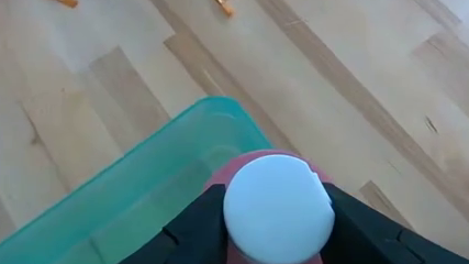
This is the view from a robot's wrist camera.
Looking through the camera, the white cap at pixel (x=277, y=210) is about 88 mm away.
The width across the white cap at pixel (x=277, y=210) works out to 26 mm.
